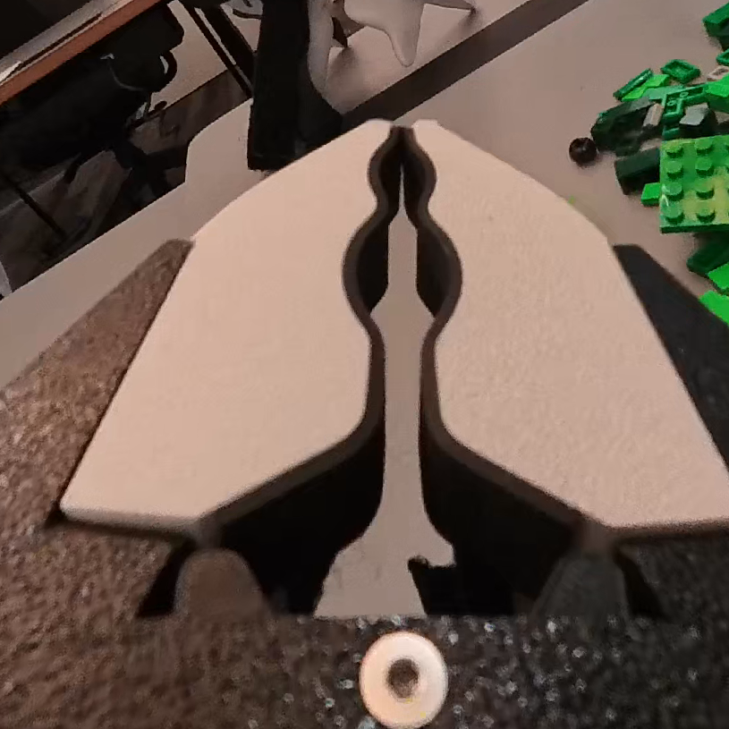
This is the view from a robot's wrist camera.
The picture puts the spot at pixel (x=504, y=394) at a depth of 7.7 centimeters.
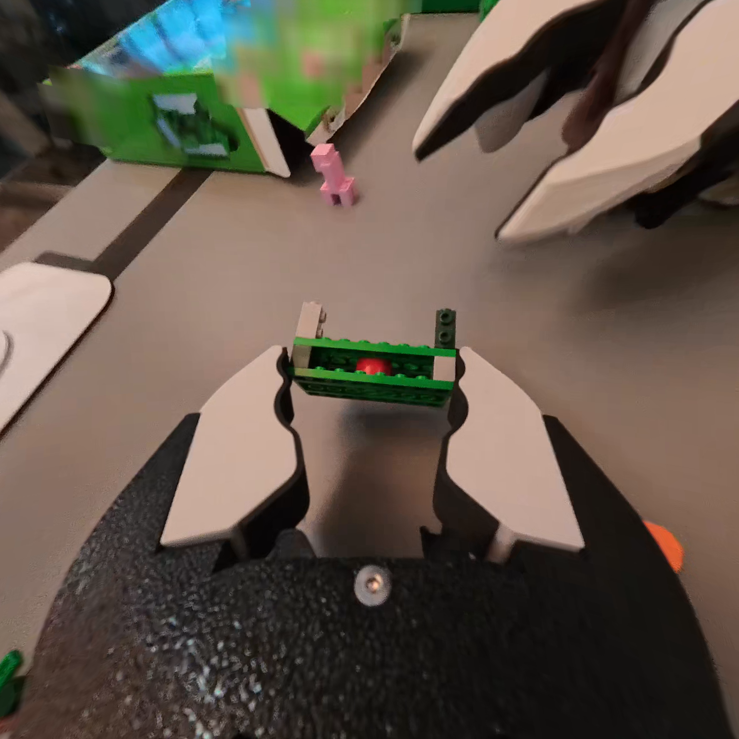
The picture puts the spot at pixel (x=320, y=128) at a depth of 25.6 centimeters.
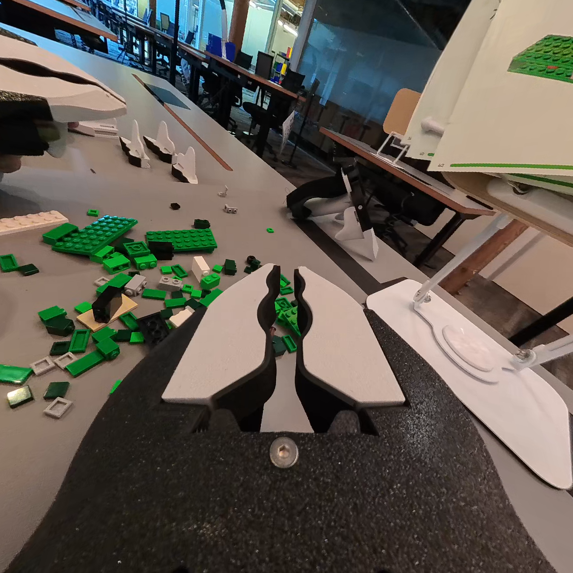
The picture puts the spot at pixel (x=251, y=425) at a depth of 15.0 centimeters.
